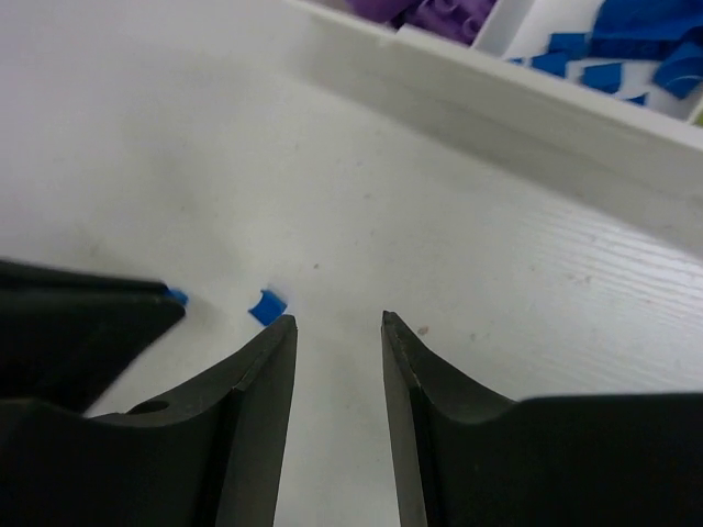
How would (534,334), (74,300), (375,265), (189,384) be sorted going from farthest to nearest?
(375,265) > (534,334) > (74,300) > (189,384)

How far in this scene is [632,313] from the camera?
0.187 metres

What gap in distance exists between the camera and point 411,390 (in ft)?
0.268

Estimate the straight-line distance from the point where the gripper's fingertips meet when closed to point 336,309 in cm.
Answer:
9.1

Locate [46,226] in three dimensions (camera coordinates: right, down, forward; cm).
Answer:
(-24.6, -3.2, 34.4)

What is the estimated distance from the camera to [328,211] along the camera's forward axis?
0.816ft

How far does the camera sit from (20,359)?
16.2 centimetres

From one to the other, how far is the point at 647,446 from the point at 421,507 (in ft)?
0.152

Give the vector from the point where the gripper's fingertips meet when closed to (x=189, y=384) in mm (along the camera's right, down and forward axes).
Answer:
(-28, 5, -62)

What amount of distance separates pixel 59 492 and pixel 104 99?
37.5 cm

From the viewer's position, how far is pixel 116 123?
1.071 ft

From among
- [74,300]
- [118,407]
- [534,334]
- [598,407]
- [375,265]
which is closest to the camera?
[598,407]

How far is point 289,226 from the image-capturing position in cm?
25.8

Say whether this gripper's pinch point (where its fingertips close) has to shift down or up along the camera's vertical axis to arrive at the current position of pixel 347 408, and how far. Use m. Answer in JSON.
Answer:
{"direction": "down", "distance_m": 0.057}

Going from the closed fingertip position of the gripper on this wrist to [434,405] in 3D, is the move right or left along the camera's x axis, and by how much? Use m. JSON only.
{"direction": "right", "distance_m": 0.018}

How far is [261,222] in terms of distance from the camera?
26.5 centimetres

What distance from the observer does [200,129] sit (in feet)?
0.962

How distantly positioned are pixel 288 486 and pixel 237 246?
0.143m

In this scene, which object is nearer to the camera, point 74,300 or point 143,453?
point 143,453

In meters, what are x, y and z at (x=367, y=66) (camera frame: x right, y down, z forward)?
(0.008, -0.113, 0.243)

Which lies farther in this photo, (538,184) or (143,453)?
(538,184)

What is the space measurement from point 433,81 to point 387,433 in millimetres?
176

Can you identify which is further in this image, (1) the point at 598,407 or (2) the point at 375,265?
(2) the point at 375,265

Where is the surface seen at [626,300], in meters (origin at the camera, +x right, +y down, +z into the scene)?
(0.119, 0.015, 0.188)

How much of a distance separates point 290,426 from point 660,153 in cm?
21.4

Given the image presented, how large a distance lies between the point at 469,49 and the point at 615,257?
0.110 m

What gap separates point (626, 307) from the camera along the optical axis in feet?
0.616
